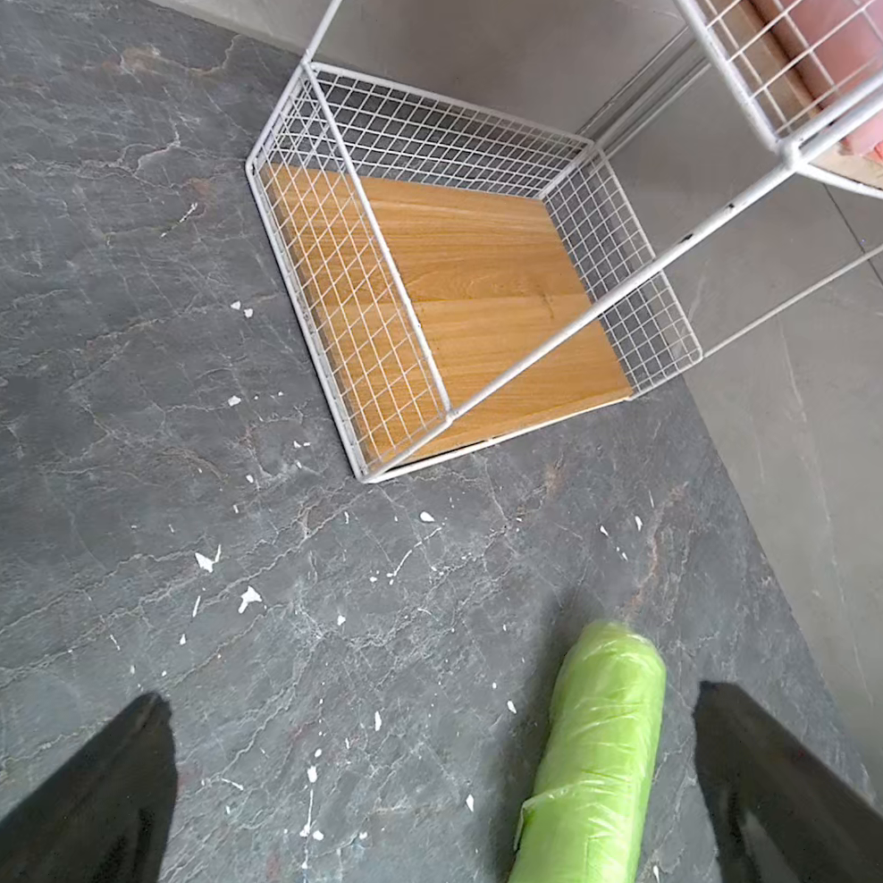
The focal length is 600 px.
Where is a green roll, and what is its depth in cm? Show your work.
Pixel: (580, 821)
Opposite edges: (536, 777), (648, 795)
Span in pixels = √((648 - 536)² + (795 - 777)²) = 113 px
Actual span ≈ 5.3 cm
Depth = focal length · actual span / span in pixels = 600 · 5.3 / 113 = 28.1 cm
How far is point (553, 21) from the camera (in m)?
0.561
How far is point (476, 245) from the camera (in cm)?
47.2
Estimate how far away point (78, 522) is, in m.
0.237
